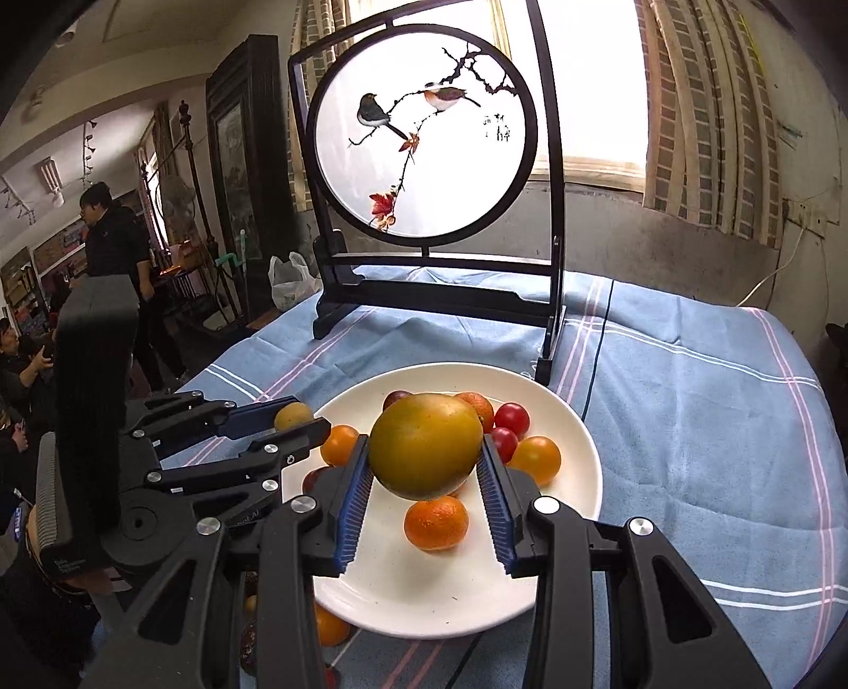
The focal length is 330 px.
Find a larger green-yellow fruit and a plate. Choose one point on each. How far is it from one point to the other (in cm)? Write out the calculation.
Larger green-yellow fruit: pixel (425, 449), depth ~ 9.5 cm
Plate: pixel (578, 477), depth ~ 21.4 cm
Gap in the image plane ~ 12.9 cm
Depth gap = 21.4 - 9.5 = 11.9 cm
Total distance = sqrt(gap in the image plane**2 + depth gap**2) = sqrt(12.9**2 + 11.9**2) = 17.6 cm
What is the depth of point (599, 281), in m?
0.508
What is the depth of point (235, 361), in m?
0.447
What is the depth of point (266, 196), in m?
1.255
